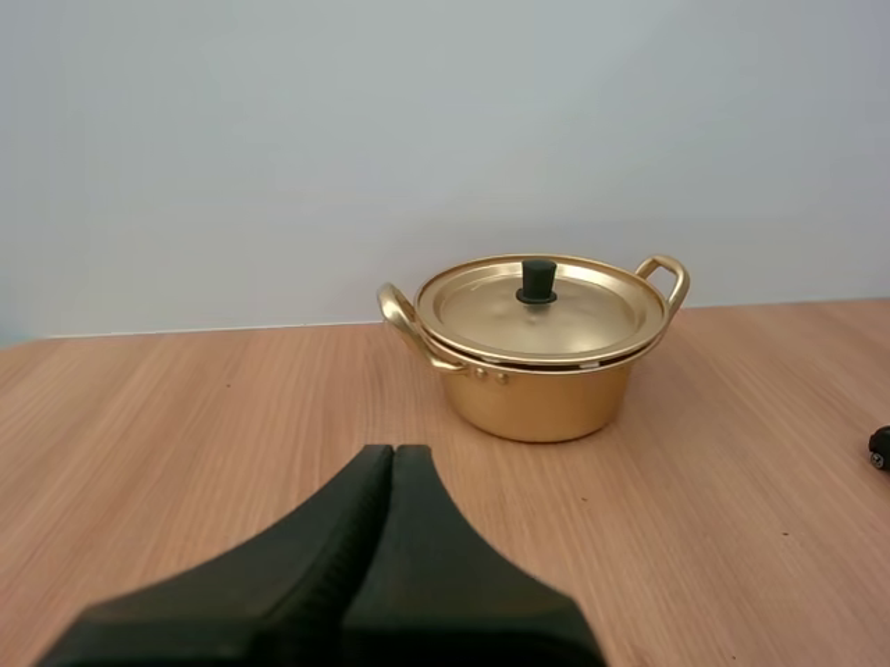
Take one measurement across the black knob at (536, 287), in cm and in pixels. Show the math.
Real size ≈ 3.1 cm
Edge pixels: (536, 259), (536, 305)
Apparent size = 305 - 259 = 46 px
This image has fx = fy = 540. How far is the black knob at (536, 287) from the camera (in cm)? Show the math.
Depth = focal length · real size / apparent size = 540 · 3.1 / 46 = 36.4 cm
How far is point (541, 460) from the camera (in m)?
0.337
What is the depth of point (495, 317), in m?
0.346
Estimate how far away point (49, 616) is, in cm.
24.7
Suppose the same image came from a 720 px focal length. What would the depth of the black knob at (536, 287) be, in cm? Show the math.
Depth = focal length · real size / apparent size = 720 · 3.1 / 46 = 48.5 cm
